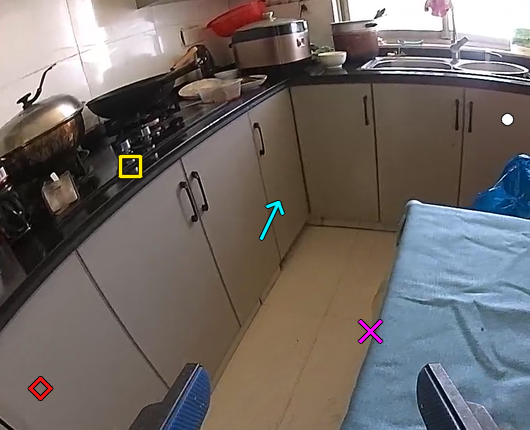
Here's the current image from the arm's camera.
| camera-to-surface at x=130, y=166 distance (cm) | 87 |
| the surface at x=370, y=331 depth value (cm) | 120 |
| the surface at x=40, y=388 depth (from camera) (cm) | 56 |
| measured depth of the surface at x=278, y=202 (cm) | 150 |
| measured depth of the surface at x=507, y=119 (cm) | 113 |
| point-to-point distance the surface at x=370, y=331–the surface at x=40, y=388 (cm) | 106 |
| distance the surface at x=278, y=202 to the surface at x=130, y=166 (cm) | 74 |
